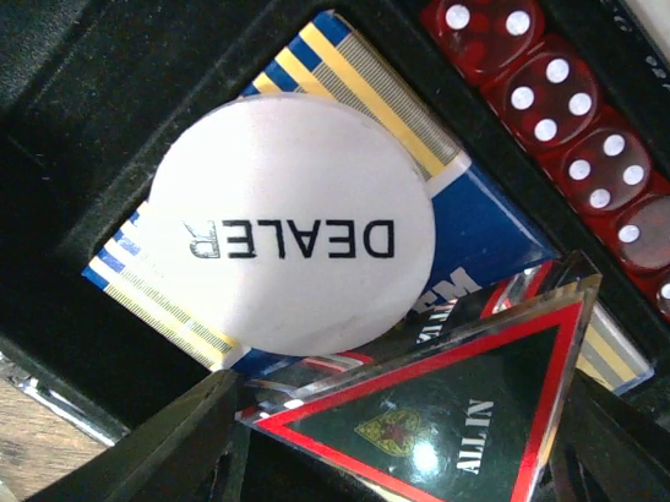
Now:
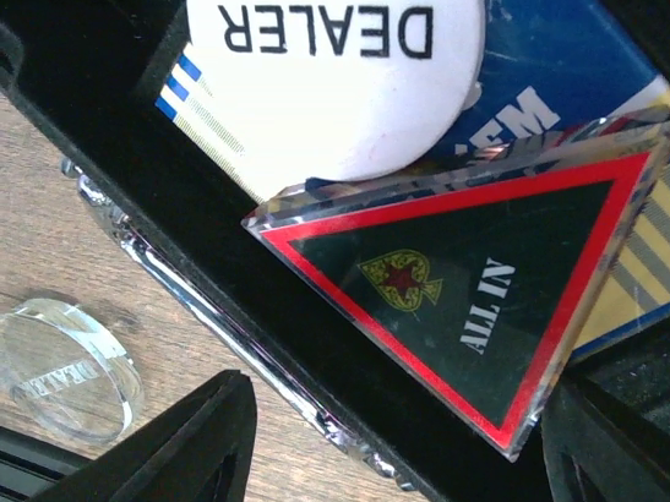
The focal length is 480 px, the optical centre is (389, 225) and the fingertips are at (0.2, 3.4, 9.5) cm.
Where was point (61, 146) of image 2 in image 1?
out of view
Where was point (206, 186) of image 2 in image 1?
[140, 347]
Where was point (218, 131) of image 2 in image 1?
[158, 301]
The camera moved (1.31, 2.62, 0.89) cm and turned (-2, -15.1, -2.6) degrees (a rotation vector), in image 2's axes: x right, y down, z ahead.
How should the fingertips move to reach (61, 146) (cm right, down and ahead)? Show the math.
Match in image 1: out of view, so can't triangulate
Depth by eye ≈ 8.5 cm
Right of the camera = (x − centre x) × depth / focal length = (61 − 389) × 8.5 / 480 = -5.8 cm
Down from the camera = (y − centre y) × depth / focal length = (146 − 225) × 8.5 / 480 = -1.4 cm
Offset = (right, down, depth) − fingertips = (-5.8, -1.4, 8.5) − (0.2, 3.4, 9.5) = (-6.0, -4.8, -1.0) cm
Between the fingers? no
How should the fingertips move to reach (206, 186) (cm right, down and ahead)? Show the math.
Match in image 1: (140, 347)
Lens distortion: small
With the camera's turn undone = (140, 347) rotated by (2, 15.1, 2.6) degrees = (281, 311)
Shift in y = 311 − 186 = 125 px
Pixels from centre = 311 − 225 = 86 px
Depth = (focal length × move down − pixels from centre × move ahead) / shift = (480 × 2.62 − 86 × 0.89) / 125 = (1257.6 − 76.54) / 125 = 1181.06 / 125 = 9.4 cm
Right of the camera = (x − centre x) × depth / focal length = (206 − 389) × 9.4 / 480 = -3.6 cm
Down from the camera = (y − centre y) × depth / focal length = (186 − 225) × 9.4 / 480 = -0.8 cm
Offset = (right, down, depth) − fingertips = (-3.6, -0.8, 9.4) − (0.2, 3.4, 9.5) = (-3.8, -4.2, -0.1) cm
Between the fingers? no
